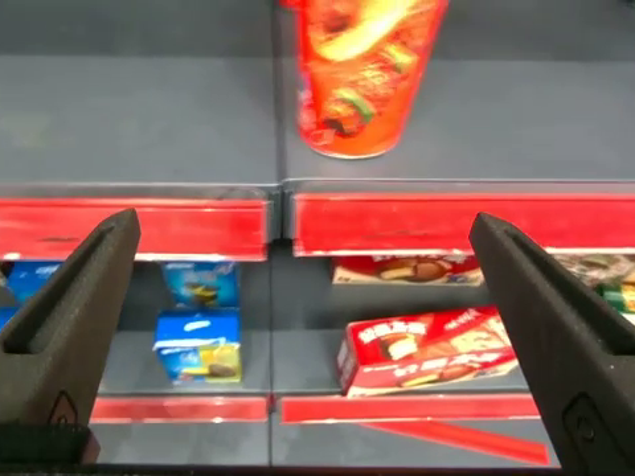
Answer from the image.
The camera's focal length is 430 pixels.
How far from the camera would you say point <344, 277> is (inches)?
Around 26.5 in.

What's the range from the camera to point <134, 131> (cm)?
Roughly 28.2 cm.

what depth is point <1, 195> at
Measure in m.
0.246 m, roughly.

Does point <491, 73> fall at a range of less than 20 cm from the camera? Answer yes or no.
No

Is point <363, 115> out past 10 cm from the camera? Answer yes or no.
Yes

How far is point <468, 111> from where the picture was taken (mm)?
Approximately 318 mm.

